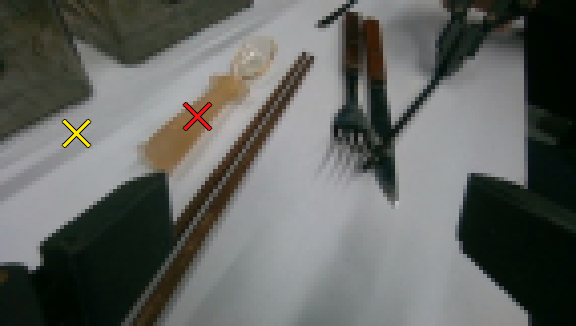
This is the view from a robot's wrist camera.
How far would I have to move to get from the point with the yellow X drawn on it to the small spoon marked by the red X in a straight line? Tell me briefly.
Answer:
Roughly 66 mm in a straight line.
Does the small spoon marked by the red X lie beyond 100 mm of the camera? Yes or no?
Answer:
yes
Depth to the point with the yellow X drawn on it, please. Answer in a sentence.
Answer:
That's 159 mm.
